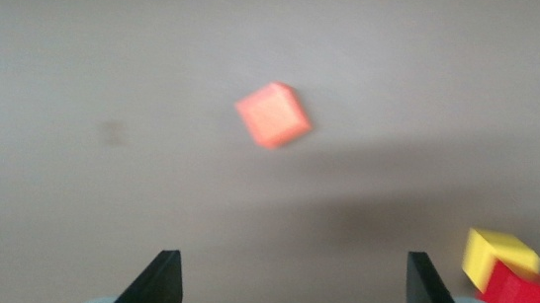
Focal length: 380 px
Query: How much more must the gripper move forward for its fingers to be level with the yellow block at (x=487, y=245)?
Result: 22.6 centimetres
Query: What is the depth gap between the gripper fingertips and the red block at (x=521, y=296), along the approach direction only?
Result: 15.8 centimetres
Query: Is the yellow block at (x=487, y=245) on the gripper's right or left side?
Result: right
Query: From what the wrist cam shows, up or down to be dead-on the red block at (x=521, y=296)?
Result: down
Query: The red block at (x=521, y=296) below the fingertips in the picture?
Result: yes
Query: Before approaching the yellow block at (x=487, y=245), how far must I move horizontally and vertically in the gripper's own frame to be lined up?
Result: right by 18.5 centimetres, down by 9.3 centimetres
